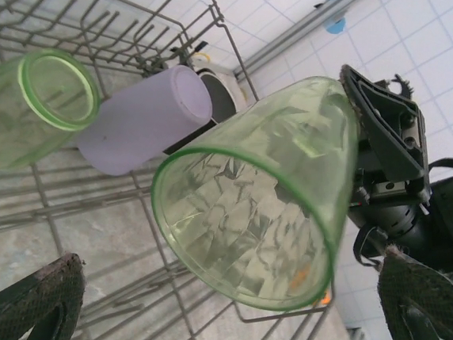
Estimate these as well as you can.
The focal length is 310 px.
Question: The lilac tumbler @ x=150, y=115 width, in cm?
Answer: 7.0 cm

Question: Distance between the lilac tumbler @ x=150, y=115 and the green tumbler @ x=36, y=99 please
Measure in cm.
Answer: 9.5 cm

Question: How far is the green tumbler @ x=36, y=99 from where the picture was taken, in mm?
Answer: 211 mm

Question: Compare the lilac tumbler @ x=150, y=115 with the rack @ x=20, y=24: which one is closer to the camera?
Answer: The lilac tumbler

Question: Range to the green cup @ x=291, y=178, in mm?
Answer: 103 mm

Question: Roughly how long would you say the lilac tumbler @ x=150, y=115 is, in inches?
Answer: 5.7 in

